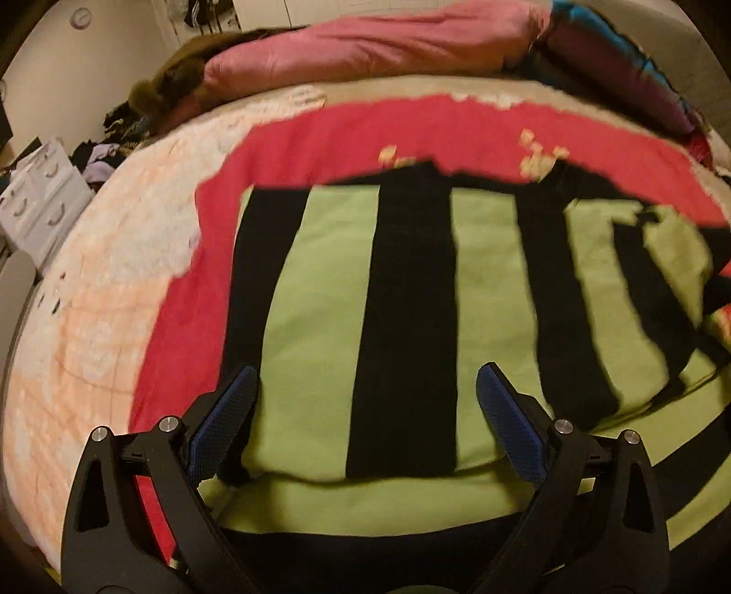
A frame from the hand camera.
Q: So how far away from us is the spot at pixel (x=495, y=358) in this picture?
A: ~113 millimeters
Q: How far does the spot at pixel (x=528, y=385) lie from the point of view of this shot?
A: ~103 millimeters
Q: From where this photo was taken, how far away is the spot at pixel (x=214, y=443)?
A: ~70 millimeters
Q: Could you estimate how far the spot at pixel (x=447, y=179) is from the camera?
A: ~201 millimeters
Q: How far is it from the spot at pixel (x=565, y=339) over to the spot at pixel (x=292, y=123)?
A: ~362 millimeters
